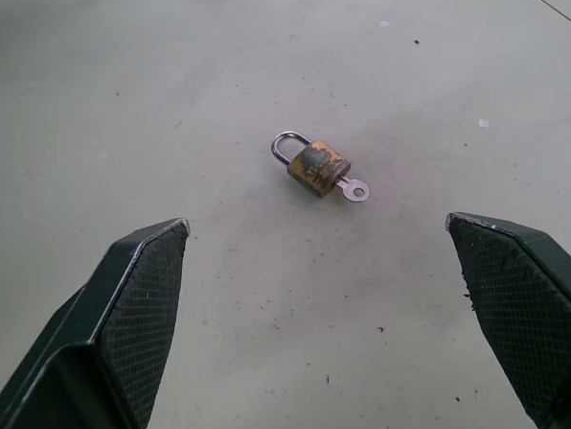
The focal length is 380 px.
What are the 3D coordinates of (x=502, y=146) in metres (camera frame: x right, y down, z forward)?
(0.113, -0.036, 0.196)

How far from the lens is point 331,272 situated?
0.171 meters

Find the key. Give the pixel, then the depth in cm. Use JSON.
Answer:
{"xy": [353, 189], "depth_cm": 18.8}

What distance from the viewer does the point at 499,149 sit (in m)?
0.195

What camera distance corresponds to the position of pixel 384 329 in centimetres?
15.2

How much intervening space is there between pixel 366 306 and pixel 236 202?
0.081m

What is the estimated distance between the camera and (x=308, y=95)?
22.3cm

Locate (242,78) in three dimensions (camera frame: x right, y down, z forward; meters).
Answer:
(-0.026, -0.085, 0.234)

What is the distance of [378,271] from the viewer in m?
0.167

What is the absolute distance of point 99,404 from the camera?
0.061 m

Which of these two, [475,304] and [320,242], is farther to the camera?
[320,242]

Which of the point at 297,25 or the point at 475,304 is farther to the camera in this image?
the point at 297,25

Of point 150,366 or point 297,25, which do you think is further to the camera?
point 297,25

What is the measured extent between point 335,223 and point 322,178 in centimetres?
2.3

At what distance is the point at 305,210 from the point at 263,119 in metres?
0.064

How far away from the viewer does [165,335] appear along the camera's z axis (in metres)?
0.081

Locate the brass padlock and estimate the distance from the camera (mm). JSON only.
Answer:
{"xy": [317, 166], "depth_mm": 189}

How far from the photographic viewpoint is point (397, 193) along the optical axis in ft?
0.614

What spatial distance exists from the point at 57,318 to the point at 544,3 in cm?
31.9
